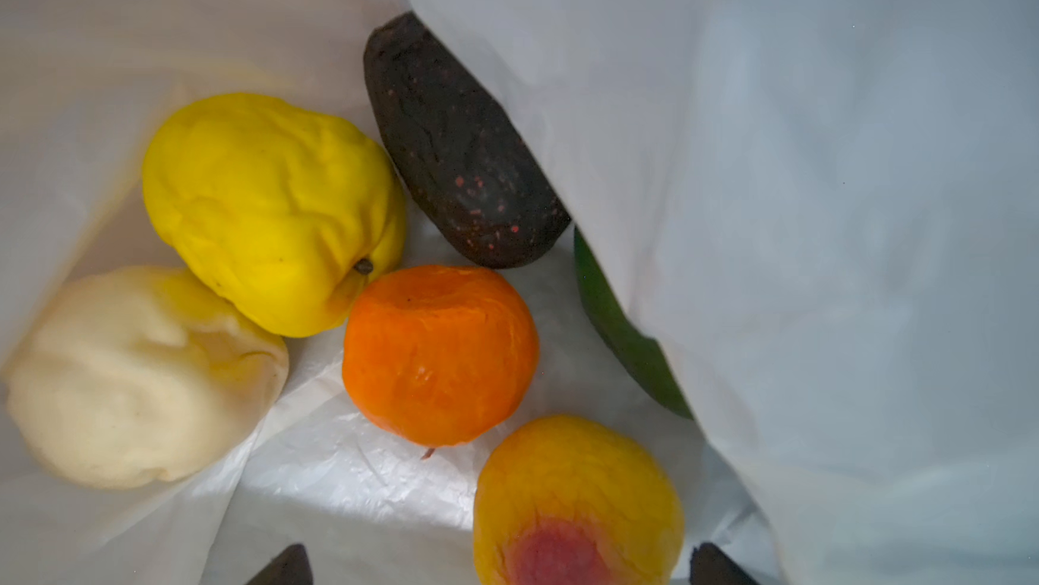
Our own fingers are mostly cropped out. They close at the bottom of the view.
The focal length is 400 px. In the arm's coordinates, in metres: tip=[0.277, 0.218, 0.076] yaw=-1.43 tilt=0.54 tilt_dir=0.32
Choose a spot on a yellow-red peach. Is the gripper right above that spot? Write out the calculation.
Yellow-red peach: pixel (579, 540)
Going straight down, the gripper lands at: (508, 544)
Gap right in the image ≈ 0.019 m
Gap up in the image ≈ 0.002 m
Image right, in the arm's axes = (cos(yaw), sin(yaw)) = (cos(-1.43), sin(-1.43)) = (0.140, -0.990)
Image up, in the arm's axes = (-sin(yaw), cos(yaw)) = (0.990, 0.140)
Move = gap right × image right + gap up × image up = 0.019 × (0.140, -0.990) + 0.002 × (0.990, 0.140) = (0.005, -0.019) m
Target = tip + move = (0.277, 0.218) + (0.005, -0.019) = (0.282, 0.199) m
Distance to move = √(0.005² + (-0.019)²) = 0.01965 m
Lined up (within 0.02 m)? 0.01965 < 0.02, so yes
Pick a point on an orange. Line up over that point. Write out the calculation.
Orange: pixel (441, 355)
Going straight down, the gripper lands at: (508, 544)
Gap right in the image ≈ -0.019 m
Gap up in the image ≈ 0.047 m
Image right, in the arm's axes = (cos(yaw), sin(yaw)) = (cos(-1.43), sin(-1.43)) = (0.140, -0.990)
Image up, in the arm's axes = (-sin(yaw), cos(yaw)) = (0.990, 0.140)
Move = gap right × image right + gap up × image up = -0.019 × (0.140, -0.990) + 0.047 × (0.990, 0.140) = (0.044, 0.025) m
Target = tip + move = (0.277, 0.218) + (0.044, 0.025) = (0.321, 0.243) m
Distance to move = √(0.044² + 0.025²) = 0.051 m
Lined up before the move (within 0.02 m)? 0.051 ≥ 0.02, so no
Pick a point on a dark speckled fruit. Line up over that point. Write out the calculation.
Dark speckled fruit: pixel (461, 145)
Going straight down, the gripper lands at: (508, 544)
Gap right in the image ≈ -0.014 m
Gap up in the image ≈ 0.102 m
Image right, in the arm's axes = (cos(yaw), sin(yaw)) = (cos(-1.43), sin(-1.43)) = (0.140, -0.990)
Image up, in the arm's axes = (-sin(yaw), cos(yaw)) = (0.990, 0.140)
Move = gap right × image right + gap up × image up = -0.014 × (0.140, -0.990) + 0.102 × (0.990, 0.140) = (0.099, 0.028) m
Target = tip + move = (0.277, 0.218) + (0.099, 0.028) = (0.376, 0.246) m
Distance to move = √(0.099² + 0.028²) = 0.103 m
Lined up before the move (within 0.02 m)? 0.103 ≥ 0.02, so no
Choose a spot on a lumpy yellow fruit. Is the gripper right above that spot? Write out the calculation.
Lumpy yellow fruit: pixel (269, 212)
Going straight down, the gripper lands at: (508, 544)
Gap right in the image ≈ -0.065 m
Gap up in the image ≈ 0.083 m
Image right, in the arm's axes = (cos(yaw), sin(yaw)) = (cos(-1.43), sin(-1.43)) = (0.140, -0.990)
Image up, in the arm's axes = (-sin(yaw), cos(yaw)) = (0.990, 0.140)
Move = gap right × image right + gap up × image up = -0.065 × (0.140, -0.990) + 0.083 × (0.990, 0.140) = (0.073, 0.076) m
Target = tip + move = (0.277, 0.218) + (0.073, 0.076) = (0.350, 0.294) m
Distance to move = √(0.073² + 0.076²) = 0.105 m
Lined up (within 0.02 m)? 0.105 ≥ 0.02, so no
